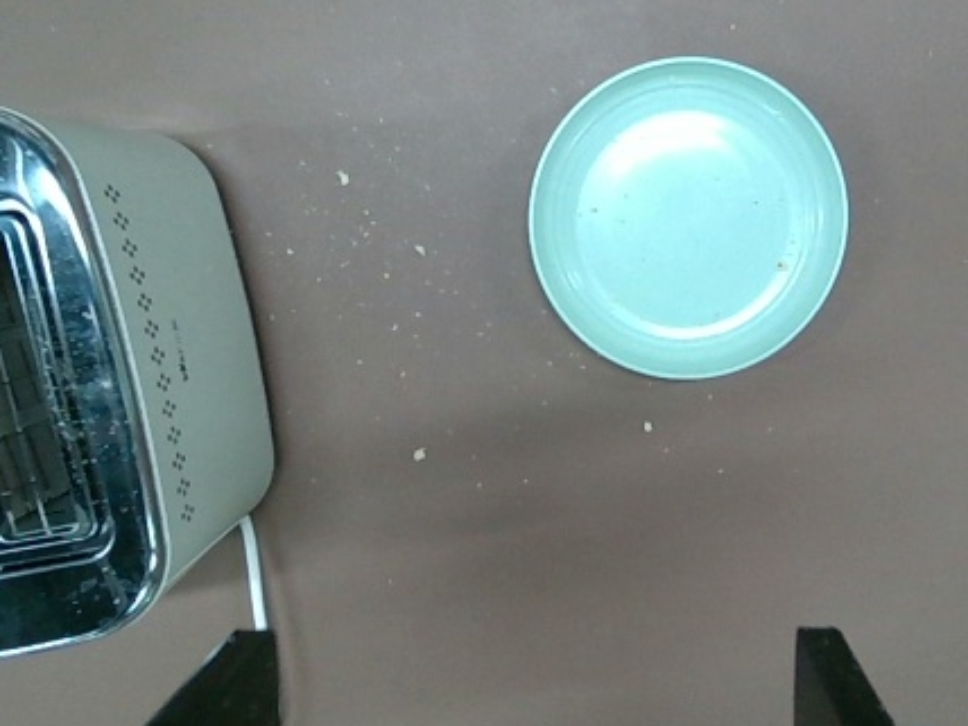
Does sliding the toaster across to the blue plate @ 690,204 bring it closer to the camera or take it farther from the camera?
farther
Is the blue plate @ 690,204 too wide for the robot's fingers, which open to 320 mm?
no
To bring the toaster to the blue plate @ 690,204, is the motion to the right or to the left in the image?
right
